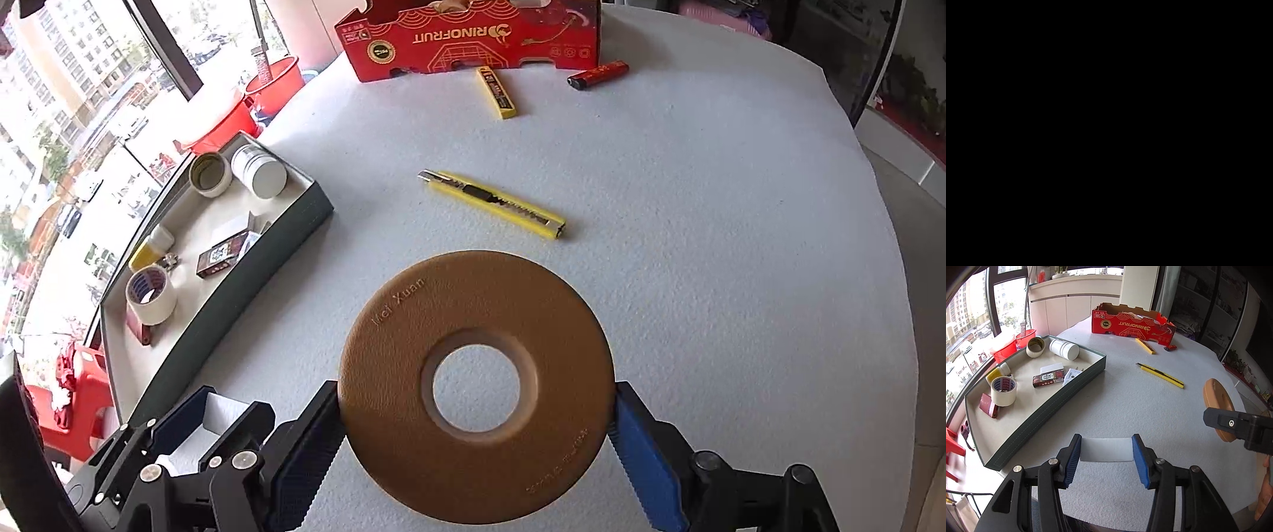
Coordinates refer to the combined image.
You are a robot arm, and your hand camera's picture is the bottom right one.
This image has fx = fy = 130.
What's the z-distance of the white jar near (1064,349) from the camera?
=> ~0.242 m.
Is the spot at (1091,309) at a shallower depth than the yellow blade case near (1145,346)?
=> No.
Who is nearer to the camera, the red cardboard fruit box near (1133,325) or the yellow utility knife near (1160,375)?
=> The yellow utility knife.
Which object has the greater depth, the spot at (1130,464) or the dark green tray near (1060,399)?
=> The dark green tray near (1060,399).
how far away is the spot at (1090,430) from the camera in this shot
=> ~0.181 m.
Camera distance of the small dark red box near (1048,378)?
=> ~0.214 m.
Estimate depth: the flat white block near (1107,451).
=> ~0.108 m.
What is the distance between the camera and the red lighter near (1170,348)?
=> ~0.365 m.
